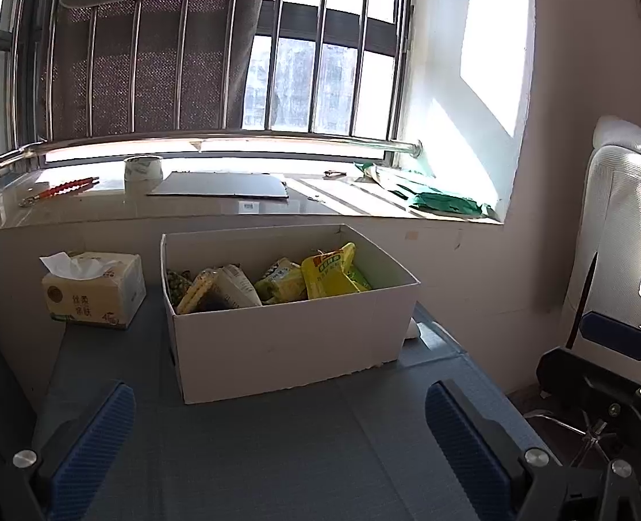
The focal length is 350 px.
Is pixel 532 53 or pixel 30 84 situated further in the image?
pixel 30 84

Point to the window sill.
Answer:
(226, 207)

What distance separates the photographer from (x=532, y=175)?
0.730m

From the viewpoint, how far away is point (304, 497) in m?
0.263

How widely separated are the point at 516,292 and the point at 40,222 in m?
1.120

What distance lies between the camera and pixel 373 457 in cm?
31.3

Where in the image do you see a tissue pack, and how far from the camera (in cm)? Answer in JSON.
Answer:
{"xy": [95, 291], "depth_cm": 39.9}

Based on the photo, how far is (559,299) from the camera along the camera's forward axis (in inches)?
38.78

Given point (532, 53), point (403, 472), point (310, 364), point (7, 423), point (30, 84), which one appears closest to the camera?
point (403, 472)

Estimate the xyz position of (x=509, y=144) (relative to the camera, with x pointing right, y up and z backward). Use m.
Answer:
(0.452, 0.276, -0.722)

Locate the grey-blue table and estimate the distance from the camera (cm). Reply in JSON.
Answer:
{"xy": [267, 468], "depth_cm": 28.6}

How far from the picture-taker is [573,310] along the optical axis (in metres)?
0.734

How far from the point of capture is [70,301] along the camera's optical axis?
398 mm

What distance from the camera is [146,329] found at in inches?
17.34

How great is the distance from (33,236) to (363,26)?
0.983 metres

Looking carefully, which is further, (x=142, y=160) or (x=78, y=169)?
(x=78, y=169)

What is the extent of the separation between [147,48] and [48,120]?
0.340 meters

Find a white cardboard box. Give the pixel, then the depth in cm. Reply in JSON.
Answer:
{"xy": [295, 342], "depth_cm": 35.8}

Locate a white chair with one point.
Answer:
(634,238)

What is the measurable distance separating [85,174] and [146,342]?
609 mm

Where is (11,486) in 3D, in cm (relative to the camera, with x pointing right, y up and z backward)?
(-6.3, -4.6, -4.0)

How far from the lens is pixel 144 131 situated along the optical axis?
0.831 metres
